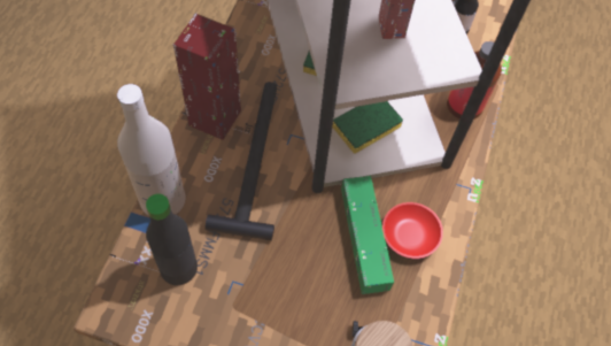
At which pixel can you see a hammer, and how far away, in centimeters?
(250, 179), 112.9 centimeters

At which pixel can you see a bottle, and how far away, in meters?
(170,241), 0.929 meters

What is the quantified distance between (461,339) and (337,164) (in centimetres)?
106.5

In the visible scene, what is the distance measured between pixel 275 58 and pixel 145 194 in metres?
0.401

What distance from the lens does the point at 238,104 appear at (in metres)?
1.192

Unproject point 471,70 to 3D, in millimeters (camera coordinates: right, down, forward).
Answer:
(241, -148, 978)

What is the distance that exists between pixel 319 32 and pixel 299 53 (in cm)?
28.0

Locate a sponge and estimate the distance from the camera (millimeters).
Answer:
(366, 124), 1176 millimeters

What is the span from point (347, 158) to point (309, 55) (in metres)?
0.215

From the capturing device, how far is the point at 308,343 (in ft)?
3.366

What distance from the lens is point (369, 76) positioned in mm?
964

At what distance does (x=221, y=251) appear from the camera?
109.2 centimetres

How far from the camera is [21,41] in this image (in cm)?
246.4

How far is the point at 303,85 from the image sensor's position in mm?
1241

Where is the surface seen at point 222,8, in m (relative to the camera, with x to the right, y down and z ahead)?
(-0.319, -0.629, 2.584)

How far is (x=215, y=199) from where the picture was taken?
1137mm

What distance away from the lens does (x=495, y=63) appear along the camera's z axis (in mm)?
925
